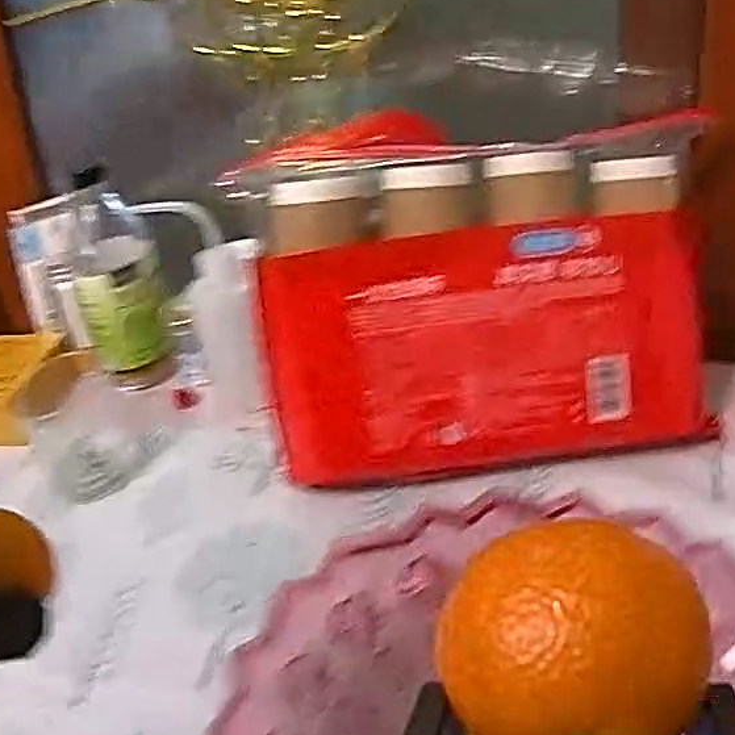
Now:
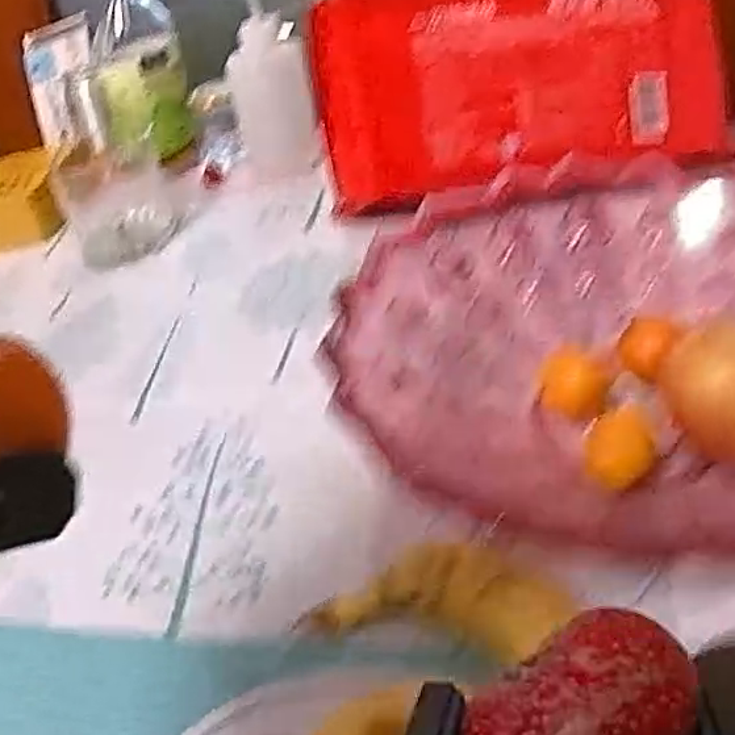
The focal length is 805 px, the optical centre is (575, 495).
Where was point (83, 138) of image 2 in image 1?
[65, 334]
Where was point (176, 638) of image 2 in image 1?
out of view
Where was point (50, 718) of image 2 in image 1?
out of view
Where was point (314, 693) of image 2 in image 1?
out of view
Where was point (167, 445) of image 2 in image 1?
out of view
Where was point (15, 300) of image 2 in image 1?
out of view
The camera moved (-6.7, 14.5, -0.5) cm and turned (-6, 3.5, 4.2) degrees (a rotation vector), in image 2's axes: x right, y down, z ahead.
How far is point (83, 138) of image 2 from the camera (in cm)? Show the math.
Same point in image 1: (65, 334)
Lens distortion: too large to triangulate
Depth: about 56.3 cm
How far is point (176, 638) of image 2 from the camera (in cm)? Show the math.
Same point in image 1: out of view, so can't triangulate
Depth: about 30.8 cm
